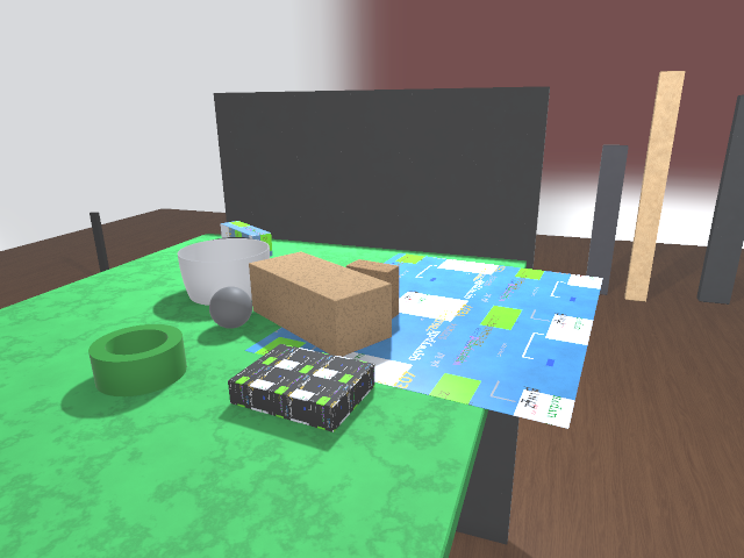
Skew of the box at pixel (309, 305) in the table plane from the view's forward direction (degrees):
41°
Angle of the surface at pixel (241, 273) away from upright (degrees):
4°
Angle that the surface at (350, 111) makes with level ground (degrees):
90°
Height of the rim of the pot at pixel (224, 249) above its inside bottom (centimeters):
8 cm
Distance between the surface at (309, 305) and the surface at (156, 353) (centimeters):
22 cm
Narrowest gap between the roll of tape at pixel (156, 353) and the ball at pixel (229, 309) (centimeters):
8 cm
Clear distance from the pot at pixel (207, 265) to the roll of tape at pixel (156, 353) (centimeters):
18 cm
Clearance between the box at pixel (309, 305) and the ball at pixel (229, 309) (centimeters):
2 cm
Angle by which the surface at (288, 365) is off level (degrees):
0°
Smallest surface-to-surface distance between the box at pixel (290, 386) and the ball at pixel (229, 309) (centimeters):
13 cm
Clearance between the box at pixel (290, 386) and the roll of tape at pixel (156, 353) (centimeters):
10 cm
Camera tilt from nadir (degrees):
71°
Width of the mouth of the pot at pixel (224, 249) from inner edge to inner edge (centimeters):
16 cm
